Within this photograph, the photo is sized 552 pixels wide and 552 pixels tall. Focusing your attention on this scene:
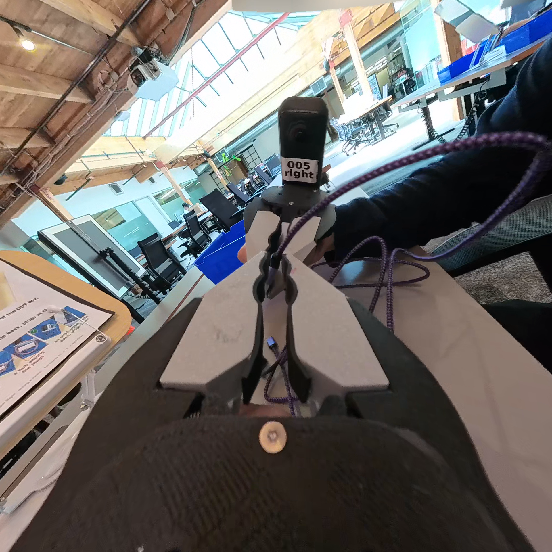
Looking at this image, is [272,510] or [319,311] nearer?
[272,510]

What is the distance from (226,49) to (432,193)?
678.9 centimetres

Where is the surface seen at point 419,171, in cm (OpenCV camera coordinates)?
(21.2, -15.4, 34.2)

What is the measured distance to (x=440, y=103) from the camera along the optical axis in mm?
3813

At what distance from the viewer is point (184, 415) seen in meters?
0.057

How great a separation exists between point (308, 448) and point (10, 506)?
1.712 feet

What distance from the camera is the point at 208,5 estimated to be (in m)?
3.164

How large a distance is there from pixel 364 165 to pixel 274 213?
491.1 centimetres

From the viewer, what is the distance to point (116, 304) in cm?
39.2

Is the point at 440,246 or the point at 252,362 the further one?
the point at 440,246

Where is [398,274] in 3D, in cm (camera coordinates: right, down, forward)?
(16.1, -0.1, 30.5)

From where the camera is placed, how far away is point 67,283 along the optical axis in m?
0.376

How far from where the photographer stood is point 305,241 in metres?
0.192

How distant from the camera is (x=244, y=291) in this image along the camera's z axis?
9.9 centimetres

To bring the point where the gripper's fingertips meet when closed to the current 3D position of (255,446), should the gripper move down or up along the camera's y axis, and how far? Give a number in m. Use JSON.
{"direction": "down", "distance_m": 0.051}

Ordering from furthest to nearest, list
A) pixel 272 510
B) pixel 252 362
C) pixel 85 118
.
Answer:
pixel 85 118 > pixel 252 362 > pixel 272 510

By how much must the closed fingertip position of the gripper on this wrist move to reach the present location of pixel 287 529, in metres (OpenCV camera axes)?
(0.002, 0.057, -0.114)

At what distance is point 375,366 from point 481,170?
0.360m

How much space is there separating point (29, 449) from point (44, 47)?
471.0cm

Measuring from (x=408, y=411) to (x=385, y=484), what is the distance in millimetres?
20

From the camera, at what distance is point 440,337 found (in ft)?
0.663

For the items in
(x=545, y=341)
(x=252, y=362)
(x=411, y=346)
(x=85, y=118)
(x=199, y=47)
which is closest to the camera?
(x=252, y=362)

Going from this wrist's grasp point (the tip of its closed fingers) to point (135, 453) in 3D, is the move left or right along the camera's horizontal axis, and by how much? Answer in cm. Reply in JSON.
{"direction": "left", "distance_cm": 2.8}

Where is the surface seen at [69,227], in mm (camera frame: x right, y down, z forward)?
(-732, -172, 819)

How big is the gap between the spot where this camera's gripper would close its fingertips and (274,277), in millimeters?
19

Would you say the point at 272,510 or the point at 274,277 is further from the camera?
the point at 274,277

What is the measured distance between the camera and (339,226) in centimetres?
33.1
